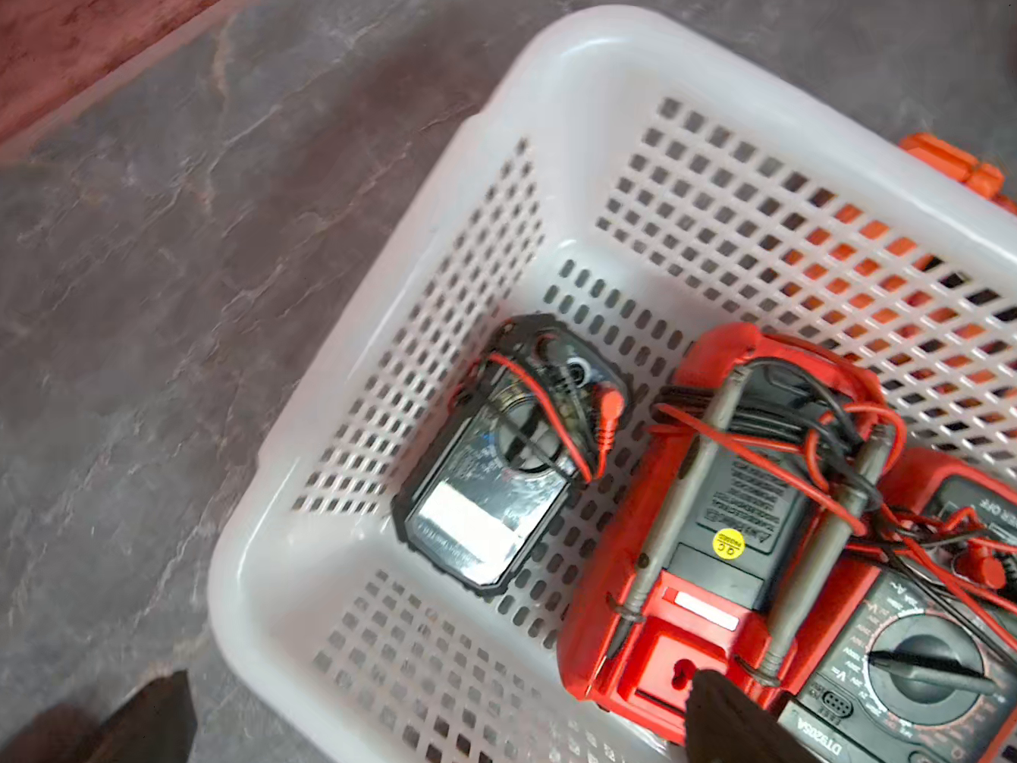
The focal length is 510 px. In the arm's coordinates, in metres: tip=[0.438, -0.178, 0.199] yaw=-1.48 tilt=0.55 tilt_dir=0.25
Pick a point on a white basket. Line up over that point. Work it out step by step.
White basket: at (624, 202)
Going straight down, the gripper lands at: (465, 552)
Offset right in the picture ≈ 0.077 m
Offset up in the picture ≈ 0.152 m
Picture right, in the arm's axes = (cos(yaw), sin(yaw)) = (cos(-1.48), sin(-1.48)) = (0.091, -0.996)
Picture up, in the arm's axes = (-sin(yaw), cos(yaw)) = (0.996, 0.091)
Move = offset right × picture right + offset up × picture up = 0.077 × (0.091, -0.996) + 0.152 × (0.996, 0.091) = (0.158, -0.063) m
New position = tip + move = (0.438, -0.178) + (0.158, -0.063) = (0.596, -0.241) m
Length of the move = √(0.158² + (-0.063)²) = 0.170 m
Lined up before moving (within 0.02 m)? 0.170 ≥ 0.02, so no
